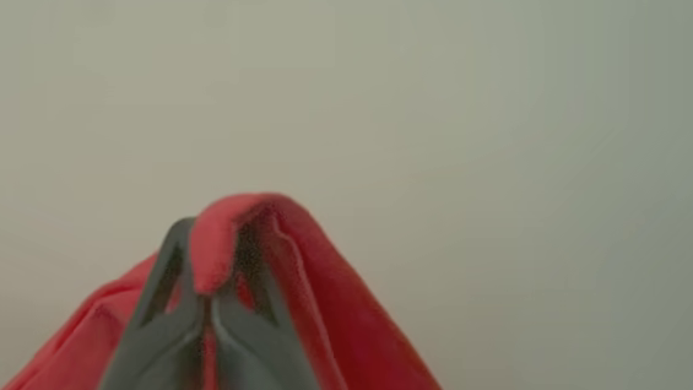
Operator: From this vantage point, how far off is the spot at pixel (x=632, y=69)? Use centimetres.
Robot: around 25.6 cm
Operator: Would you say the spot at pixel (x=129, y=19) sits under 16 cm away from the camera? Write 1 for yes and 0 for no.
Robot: 0
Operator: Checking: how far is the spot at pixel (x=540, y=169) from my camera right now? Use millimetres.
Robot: around 270 mm
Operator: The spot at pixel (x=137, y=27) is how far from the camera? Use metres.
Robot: around 0.255 m
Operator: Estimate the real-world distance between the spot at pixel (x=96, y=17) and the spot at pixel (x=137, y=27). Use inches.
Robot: around 0.8 in
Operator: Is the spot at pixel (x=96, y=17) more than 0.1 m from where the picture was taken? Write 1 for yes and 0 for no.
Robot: 1
